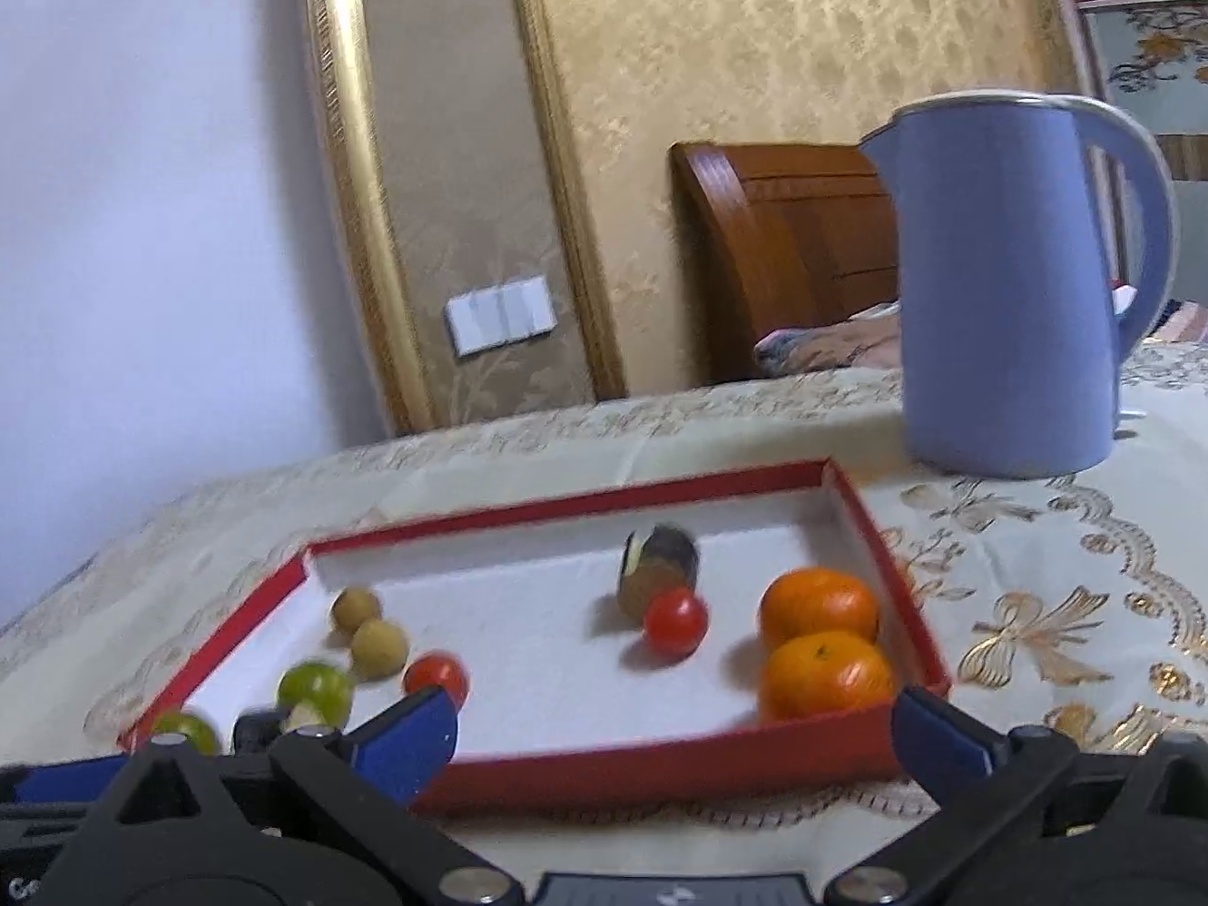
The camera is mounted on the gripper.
If you put the tall lilac kettle @ (x=1017, y=346) next to the red cherry tomato @ (x=674, y=625) on a table, which would be longer?

the tall lilac kettle

Vertical direction only, in the image: which way is the orange @ (x=816, y=674) from the tall lilac kettle @ (x=1017, y=346), up or down?

down

Using the tall lilac kettle @ (x=1017, y=346) as the anchor, which vertical direction in the image is the red-rimmed white tray @ (x=574, y=714)? Answer up or down.

down

From the camera's view, to reach the tall lilac kettle @ (x=1017, y=346), which way must the red-rimmed white tray @ (x=574, y=714) travel horizontally?

right

Which horizontal direction in the frame leads the orange @ (x=816, y=674) to the red-rimmed white tray @ (x=574, y=714)?

left

Could you work out how the red-rimmed white tray @ (x=574, y=714) must move to reach the red cherry tomato @ (x=674, y=625), in terms of the camera's left/right, up/down and forward/back?

right by 3.8 centimeters, up by 3.3 centimeters, forward by 1.3 centimeters

To reach where the tall lilac kettle @ (x=1017, y=346) sits, must the orange @ (x=816, y=674) move closer to the camera or farther from the camera?

farther

